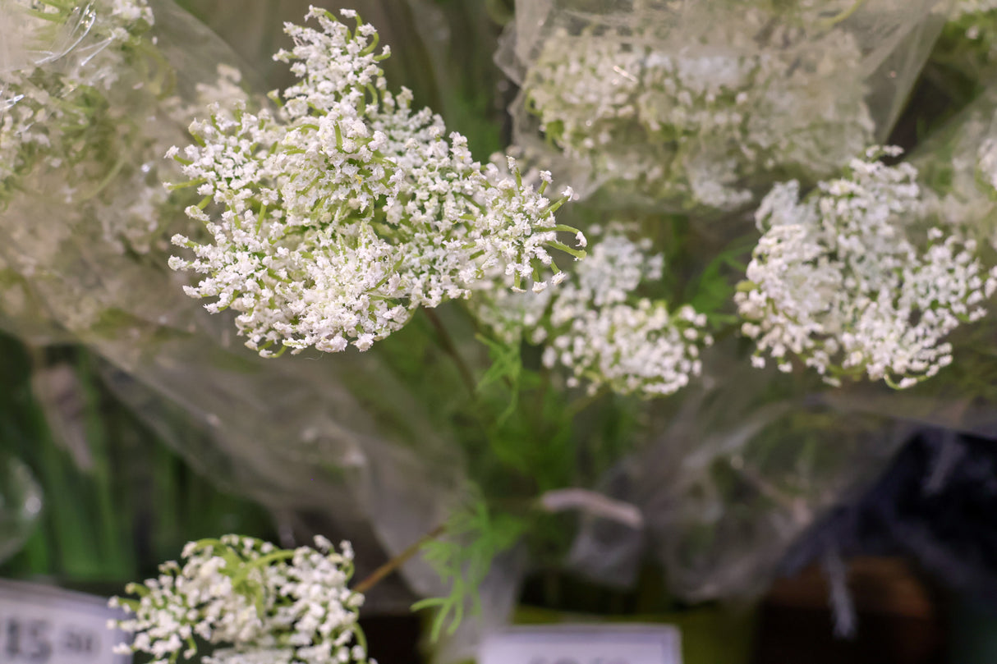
point (420, 282) distance from lens = 24.6 cm
point (934, 219) depth from viewpoint = 31.5 cm
camera proximity point (128, 260) vs the white flower cluster seen at (350, 205) = the white flower cluster seen at (350, 205)
point (958, 211) distance to camera = 30.9 cm
Euclidean distance the white flower cluster seen at (350, 205) to point (420, 282) = 2.8 cm
point (934, 219) distance from point (958, 211) = 0.8 cm
